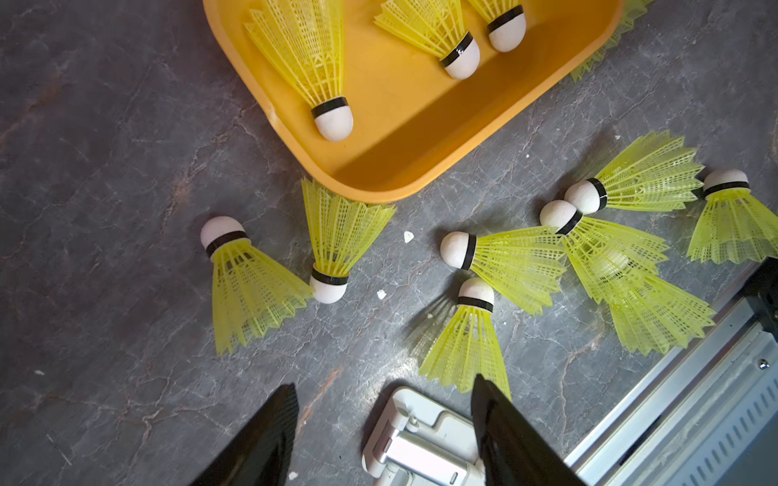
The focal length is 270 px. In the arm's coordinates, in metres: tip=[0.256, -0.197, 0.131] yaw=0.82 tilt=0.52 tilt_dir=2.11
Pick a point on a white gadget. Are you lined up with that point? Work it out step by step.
White gadget: at (420, 446)
Going straight down, the gripper lands at: (361, 313)
Gap right in the image: about 0.042 m
Gap up in the image: about -0.086 m
Image right, in the arm's axes = (cos(yaw), sin(yaw)) = (cos(0.82), sin(0.82)) = (0.682, 0.731)
Image up, in the arm's axes = (-sin(yaw), cos(yaw)) = (-0.731, 0.682)
Move = gap right * image right + gap up * image up = 0.042 * (0.682, 0.731) + (-0.086) * (-0.731, 0.682) = (0.092, -0.028) m
New position = tip + move = (0.256, -0.197) + (0.092, -0.028) = (0.348, -0.225) m
Distance to move = sqrt(0.092^2 + (-0.028)^2) = 0.096 m
Lined up (within 0.02 m)? 0.096 >= 0.02, so no
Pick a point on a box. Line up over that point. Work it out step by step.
Box: at (405, 97)
Going straight down, the gripper lands at: (361, 313)
Gap right in the image: about 0.035 m
Gap up in the image: about 0.162 m
Image right, in the arm's axes = (cos(yaw), sin(yaw)) = (cos(0.82), sin(0.82)) = (0.682, 0.731)
Image up, in the arm's axes = (-sin(yaw), cos(yaw)) = (-0.731, 0.682)
Move = gap right * image right + gap up * image up = 0.035 * (0.682, 0.731) + 0.162 * (-0.731, 0.682) = (-0.095, 0.136) m
New position = tip + move = (0.256, -0.197) + (-0.095, 0.136) = (0.161, -0.061) m
Distance to move = sqrt((-0.095)^2 + 0.136^2) = 0.166 m
Already lined up (within 0.02 m)? 0.166 >= 0.02, so no
